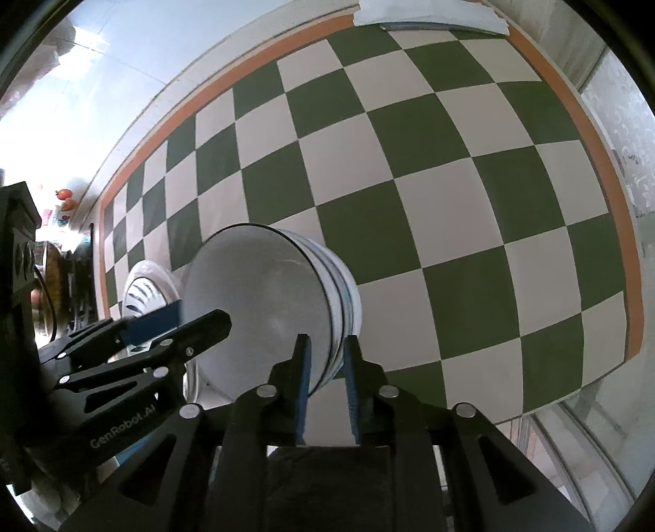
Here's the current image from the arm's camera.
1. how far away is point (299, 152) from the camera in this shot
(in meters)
0.226 m
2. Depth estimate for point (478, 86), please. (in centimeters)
16.1 cm
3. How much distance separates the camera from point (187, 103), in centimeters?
30.0 cm
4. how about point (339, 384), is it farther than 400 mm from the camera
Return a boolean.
false
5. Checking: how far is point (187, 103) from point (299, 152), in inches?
10.8 in
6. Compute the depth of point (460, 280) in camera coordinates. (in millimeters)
179 mm
